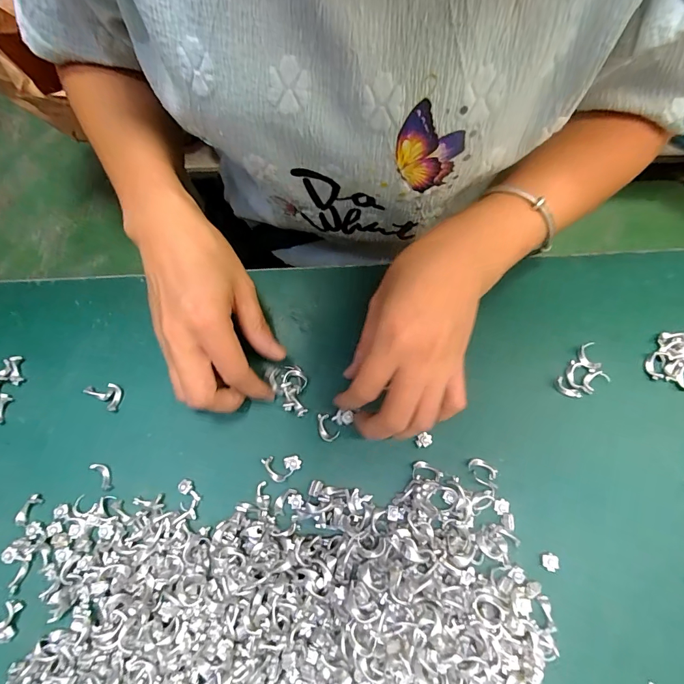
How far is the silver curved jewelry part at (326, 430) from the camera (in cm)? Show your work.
Edge pixels: (327, 413), (327, 442)
Real size ≈ 2.0 cm
Size in the image = 442 - 413 = 29 px
Focal length ≈ 390 px
Depth = focal length × real size / size in the image = 390 × 2.0 / 29 = 26.9 cm
